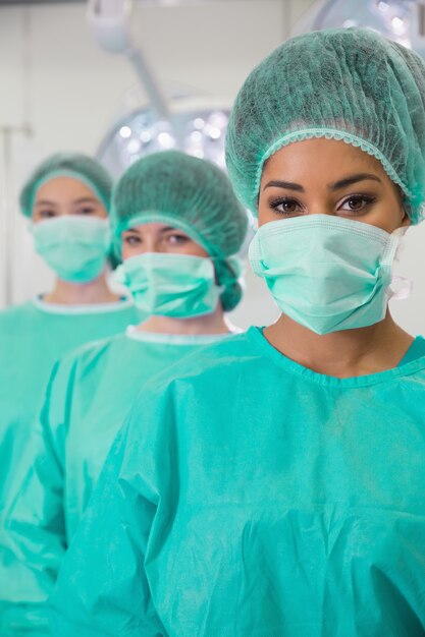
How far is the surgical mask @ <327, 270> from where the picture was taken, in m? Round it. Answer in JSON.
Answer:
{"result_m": 1.1}
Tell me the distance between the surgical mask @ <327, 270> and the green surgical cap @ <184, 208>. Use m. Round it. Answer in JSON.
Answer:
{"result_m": 0.5}
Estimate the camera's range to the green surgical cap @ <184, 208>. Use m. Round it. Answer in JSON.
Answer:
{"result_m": 1.6}
